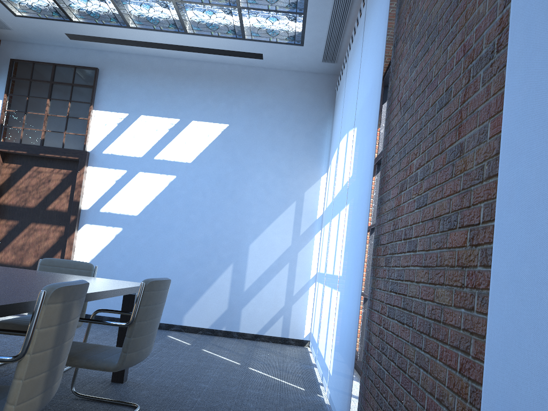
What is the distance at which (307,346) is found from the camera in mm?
6710

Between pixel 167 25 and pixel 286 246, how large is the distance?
336 cm

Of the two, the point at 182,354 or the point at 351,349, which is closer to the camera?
the point at 351,349

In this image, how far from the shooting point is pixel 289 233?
22.5 ft

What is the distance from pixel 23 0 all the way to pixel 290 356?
5.55 m

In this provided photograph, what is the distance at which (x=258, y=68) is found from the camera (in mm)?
7091

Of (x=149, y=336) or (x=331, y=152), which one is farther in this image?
(x=331, y=152)

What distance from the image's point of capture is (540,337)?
0.92 m

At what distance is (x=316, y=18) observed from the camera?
18.2 ft

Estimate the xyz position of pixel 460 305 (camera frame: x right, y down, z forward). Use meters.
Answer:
(0.60, 0.26, 1.53)

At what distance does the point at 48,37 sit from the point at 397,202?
21.0 ft

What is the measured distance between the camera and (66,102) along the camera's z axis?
23.1 feet

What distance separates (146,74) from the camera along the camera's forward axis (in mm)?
7109

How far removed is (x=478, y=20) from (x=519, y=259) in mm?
1030

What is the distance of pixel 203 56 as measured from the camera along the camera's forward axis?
22.8 ft

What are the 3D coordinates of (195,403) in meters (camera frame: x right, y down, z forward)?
(-0.59, 1.34, 3.54)

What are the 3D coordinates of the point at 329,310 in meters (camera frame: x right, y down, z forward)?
(0.54, 0.84, 4.64)

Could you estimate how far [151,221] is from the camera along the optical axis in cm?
691

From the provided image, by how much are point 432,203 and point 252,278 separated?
16.5 feet

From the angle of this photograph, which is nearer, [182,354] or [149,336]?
[149,336]

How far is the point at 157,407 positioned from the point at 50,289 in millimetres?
1864

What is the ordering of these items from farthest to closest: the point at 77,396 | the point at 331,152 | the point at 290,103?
the point at 290,103 > the point at 331,152 > the point at 77,396

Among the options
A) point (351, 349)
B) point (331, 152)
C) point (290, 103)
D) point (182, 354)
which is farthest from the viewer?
point (290, 103)
